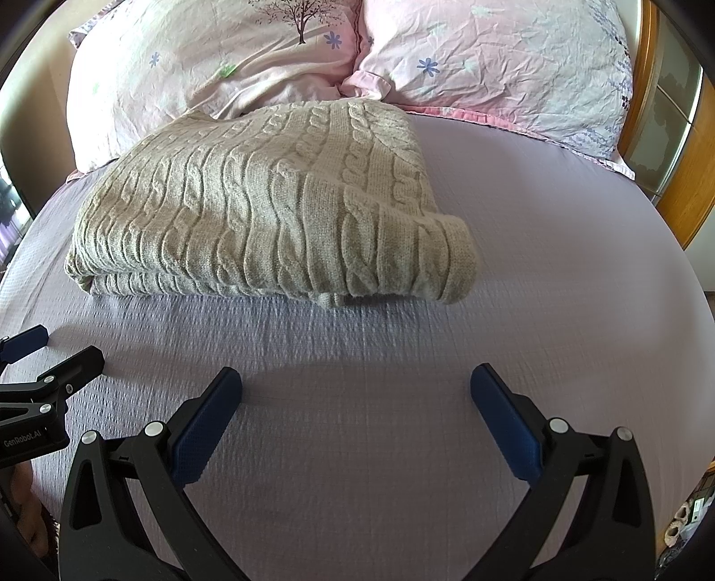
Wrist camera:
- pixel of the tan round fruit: Not in frame.
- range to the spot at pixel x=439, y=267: 0.101 m.
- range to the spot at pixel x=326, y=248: 0.101 m.
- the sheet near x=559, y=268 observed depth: 0.153 m.
